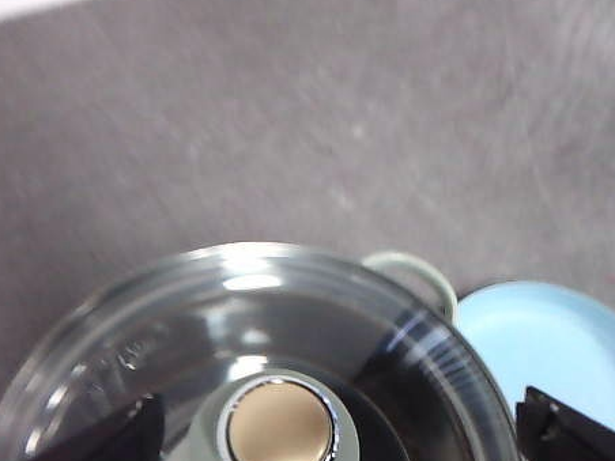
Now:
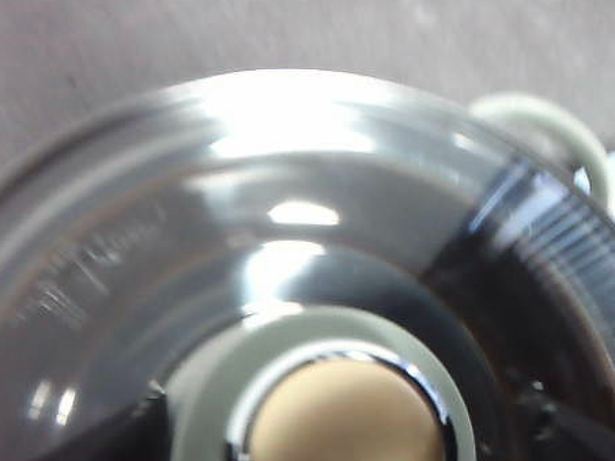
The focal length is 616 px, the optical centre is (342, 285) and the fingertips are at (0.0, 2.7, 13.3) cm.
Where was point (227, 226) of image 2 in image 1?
[214, 343]
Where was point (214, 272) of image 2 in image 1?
[204, 377]
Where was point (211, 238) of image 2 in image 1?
[202, 352]
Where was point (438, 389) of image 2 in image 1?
[334, 404]
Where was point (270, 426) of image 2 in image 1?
[240, 416]
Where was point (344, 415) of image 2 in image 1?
[278, 410]
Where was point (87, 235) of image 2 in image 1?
[122, 347]
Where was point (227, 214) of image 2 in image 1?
[214, 334]
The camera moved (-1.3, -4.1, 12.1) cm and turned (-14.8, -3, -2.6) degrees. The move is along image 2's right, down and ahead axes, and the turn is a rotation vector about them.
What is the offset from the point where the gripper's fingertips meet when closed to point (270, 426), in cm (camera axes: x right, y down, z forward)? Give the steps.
In image 1: (240, 416)
Lens distortion: small
Without the rotation = (240, 416) rotated by (14.8, 3, 2.6) degrees = (273, 251)
Shift in y = 251 - 426 = -175 px
Pixels from centre = 251 - 285 = -34 px
Depth = (focal length * move down - pixels from centre * move ahead) / shift = (616 * (-4.1) - (-34) * 12.1) / (-175) = (-2525.6 - (-411.4)) / (-175) = -2114.2 / (-175) = 12.1 cm
Right of the camera = (x - centre x) * depth / focal length = (270 - 342) * 12.1 / 616 = -1.4 cm
Down from the camera = (y - centre y) * depth / focal length = (426 - 285) * 12.1 / 616 = 2.8 cm
Offset = (right, down, depth) - fingertips = (-1.4, 2.8, 12.1) - (0.0, 2.7, 13.3) = (-1.4, 0.1, -1.2) cm
Between the fingers? yes
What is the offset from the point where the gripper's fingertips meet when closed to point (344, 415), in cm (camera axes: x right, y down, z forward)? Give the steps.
In image 1: (278, 410)
Lens distortion: small
Without the rotation = (278, 410) rotated by (14.8, 3, 2.6) degrees = (310, 247)
Shift in y = 247 - 415 = -168 px
Pixels from centre = 247 - 285 = -38 px
Depth = (focal length * move down - pixels from centre * move ahead) / shift = (616 * (-4.1) - (-38) * 12.1) / (-168) = (-2525.6 - (-459.8)) / (-168) = -2065.8 / (-168) = 12.3 cm
Right of the camera = (x - centre x) * depth / focal length = (344 - 342) * 12.3 / 616 = 0.0 cm
Down from the camera = (y - centre y) * depth / focal length = (415 - 285) * 12.3 / 616 = 2.6 cm
Offset = (right, down, depth) - fingertips = (0.0, 2.6, 12.3) - (0.0, 2.7, 13.3) = (0.0, -0.1, -1.0) cm
Between the fingers? yes
